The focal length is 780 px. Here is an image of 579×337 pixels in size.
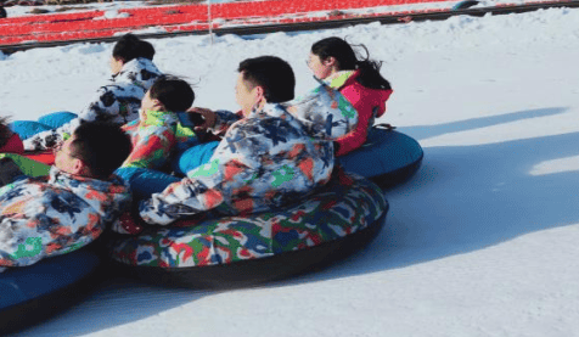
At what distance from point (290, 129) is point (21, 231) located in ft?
4.26

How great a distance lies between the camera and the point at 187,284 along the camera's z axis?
3903 millimetres

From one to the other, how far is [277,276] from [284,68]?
110 cm

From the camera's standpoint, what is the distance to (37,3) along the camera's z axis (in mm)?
29797

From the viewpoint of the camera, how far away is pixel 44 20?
886 inches

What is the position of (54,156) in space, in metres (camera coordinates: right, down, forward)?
(-1.54, -0.09, 5.36)

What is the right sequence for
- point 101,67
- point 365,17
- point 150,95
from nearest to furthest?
point 150,95
point 101,67
point 365,17

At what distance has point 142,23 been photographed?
19.3 metres

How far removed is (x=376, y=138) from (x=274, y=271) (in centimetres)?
205

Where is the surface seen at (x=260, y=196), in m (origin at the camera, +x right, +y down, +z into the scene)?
(-0.14, 0.13, 3.94)

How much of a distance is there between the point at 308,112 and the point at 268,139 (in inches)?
17.0

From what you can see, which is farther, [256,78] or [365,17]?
[365,17]

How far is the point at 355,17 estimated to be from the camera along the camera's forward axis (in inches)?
581

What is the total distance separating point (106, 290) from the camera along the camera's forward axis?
4177 millimetres

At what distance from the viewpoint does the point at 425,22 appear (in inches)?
503

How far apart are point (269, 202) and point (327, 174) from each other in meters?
0.37

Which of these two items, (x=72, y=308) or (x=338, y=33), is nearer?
(x=72, y=308)

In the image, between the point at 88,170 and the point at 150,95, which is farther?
the point at 150,95

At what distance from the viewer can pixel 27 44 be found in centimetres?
1389

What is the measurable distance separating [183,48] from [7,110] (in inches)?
147

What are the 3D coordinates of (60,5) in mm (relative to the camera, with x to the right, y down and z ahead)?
(-8089, -5800, 28234)

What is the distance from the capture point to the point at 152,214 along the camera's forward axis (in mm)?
3936

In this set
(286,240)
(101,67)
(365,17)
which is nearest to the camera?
(286,240)
